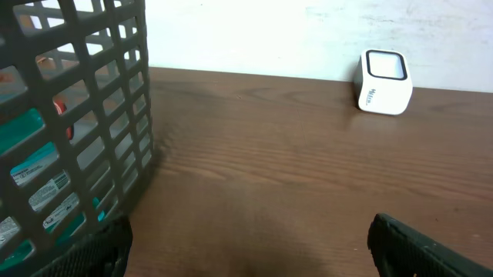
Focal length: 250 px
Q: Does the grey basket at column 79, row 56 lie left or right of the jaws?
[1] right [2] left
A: [2]
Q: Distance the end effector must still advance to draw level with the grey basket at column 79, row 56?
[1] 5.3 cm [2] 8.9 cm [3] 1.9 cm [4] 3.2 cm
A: [2]
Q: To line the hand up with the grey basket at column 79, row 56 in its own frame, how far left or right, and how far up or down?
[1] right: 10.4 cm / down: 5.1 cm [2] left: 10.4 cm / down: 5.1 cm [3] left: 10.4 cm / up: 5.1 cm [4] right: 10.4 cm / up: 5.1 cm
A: [3]
